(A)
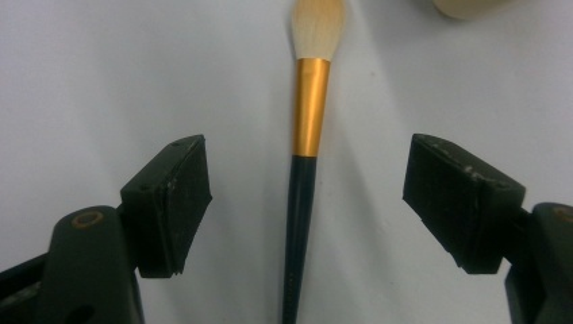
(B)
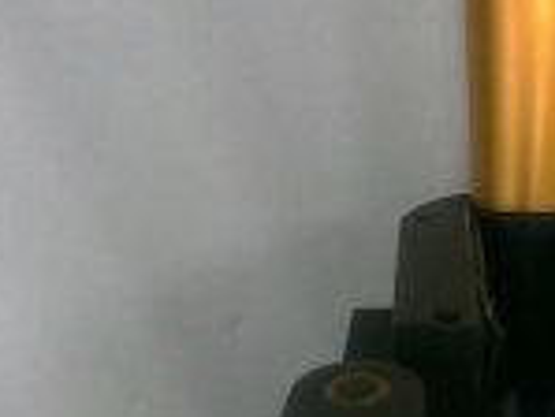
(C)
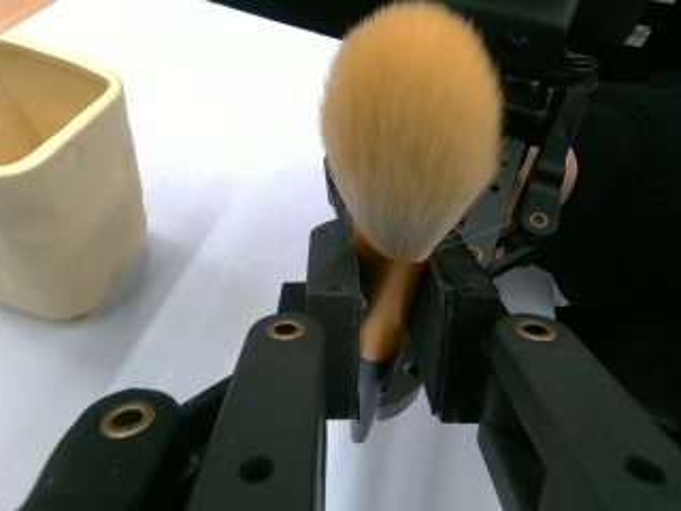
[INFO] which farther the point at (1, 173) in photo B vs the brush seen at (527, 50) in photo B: the point at (1, 173) in photo B
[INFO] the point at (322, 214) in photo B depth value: 111 mm
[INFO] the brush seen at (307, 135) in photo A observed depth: 142 mm
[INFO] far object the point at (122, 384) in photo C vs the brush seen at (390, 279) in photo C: the point at (122, 384) in photo C
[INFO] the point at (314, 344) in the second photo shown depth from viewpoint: 114 mm
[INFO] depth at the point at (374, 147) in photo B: 108 mm
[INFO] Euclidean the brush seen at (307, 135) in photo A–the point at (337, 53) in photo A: 46 mm
